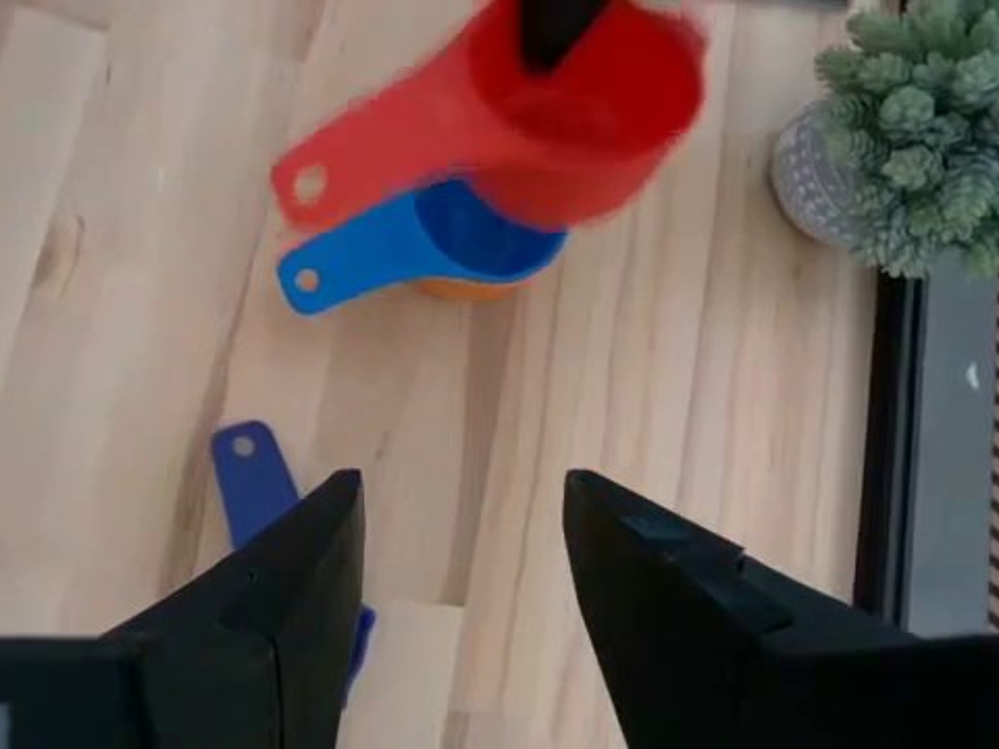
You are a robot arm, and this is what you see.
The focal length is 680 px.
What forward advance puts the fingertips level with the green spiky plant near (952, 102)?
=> 0.249 metres from the fingertips.
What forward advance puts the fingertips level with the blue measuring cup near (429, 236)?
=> 0.200 metres from the fingertips.
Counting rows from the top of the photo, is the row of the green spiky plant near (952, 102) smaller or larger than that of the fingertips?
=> The row number is smaller for the green spiky plant near (952, 102).
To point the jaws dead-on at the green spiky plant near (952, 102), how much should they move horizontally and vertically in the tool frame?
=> Shift 0.249 metres right and 0.067 metres up.
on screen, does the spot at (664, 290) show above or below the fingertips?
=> The spot at (664, 290) appears above the fingertips in the photo.
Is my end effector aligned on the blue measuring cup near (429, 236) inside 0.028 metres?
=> Yes.
